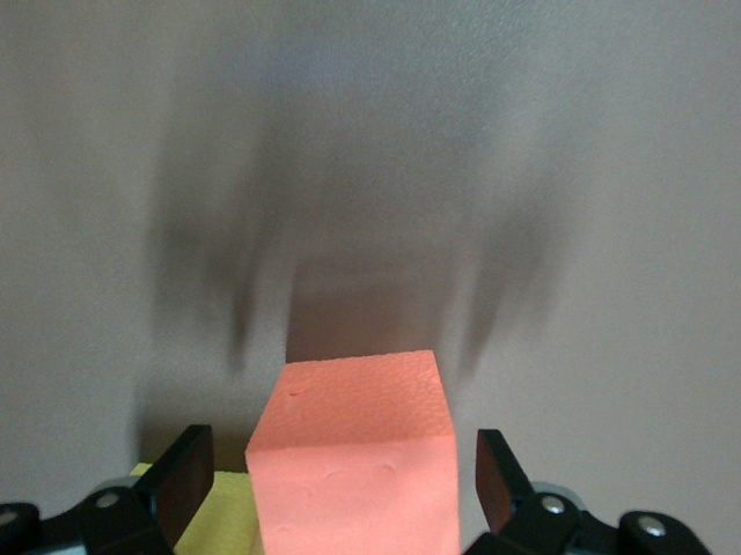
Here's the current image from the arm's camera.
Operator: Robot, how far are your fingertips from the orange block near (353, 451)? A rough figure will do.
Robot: About 5 centimetres
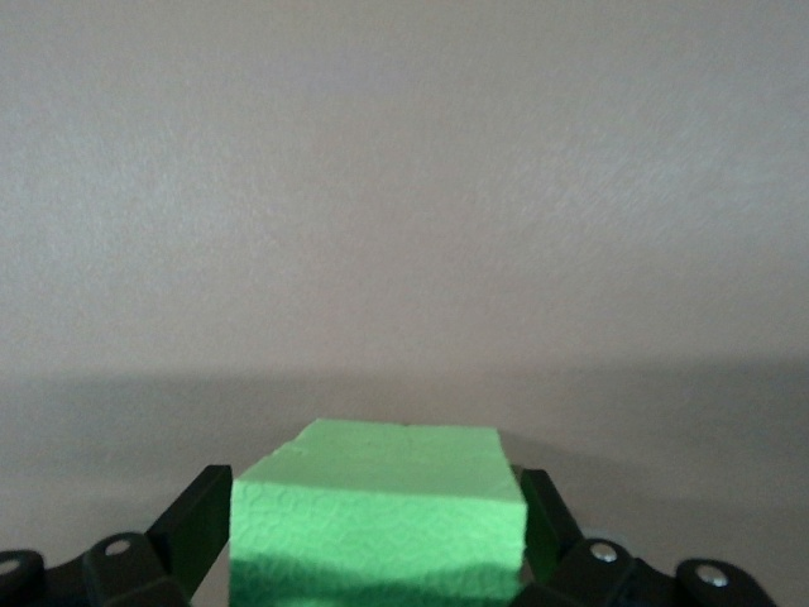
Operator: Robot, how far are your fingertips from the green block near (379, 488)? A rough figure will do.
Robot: About 7 centimetres
